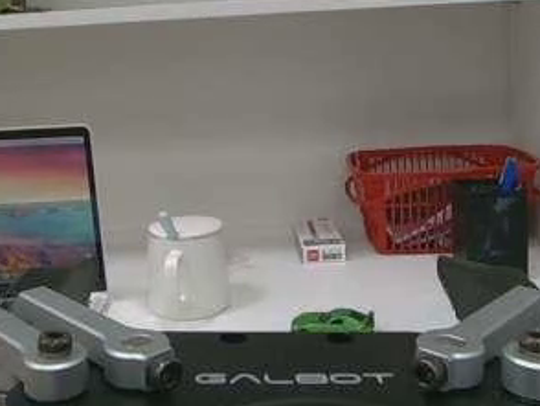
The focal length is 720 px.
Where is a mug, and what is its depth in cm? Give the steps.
Pixel: (188, 265)
Opposite edges: (188, 217), (188, 318)
Apparent size = 318 - 217 = 101 px
Physical size ≈ 11.1 cm
Distance = focal length × physical size / apparent size = 720 × 11.1 / 101 = 79.1 cm
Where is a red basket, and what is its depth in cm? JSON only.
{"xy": [399, 186], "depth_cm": 92.6}
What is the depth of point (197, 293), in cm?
77.5
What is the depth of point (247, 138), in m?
1.119
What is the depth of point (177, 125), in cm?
112.3
